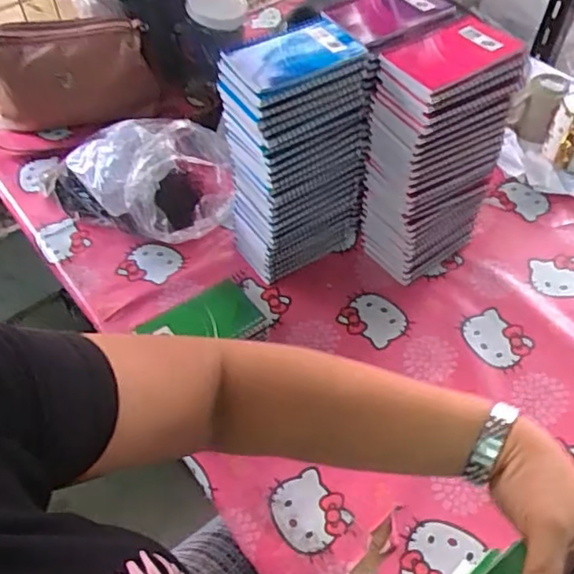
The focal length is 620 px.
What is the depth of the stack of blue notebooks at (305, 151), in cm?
74.1
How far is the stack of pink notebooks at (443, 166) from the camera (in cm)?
74.9
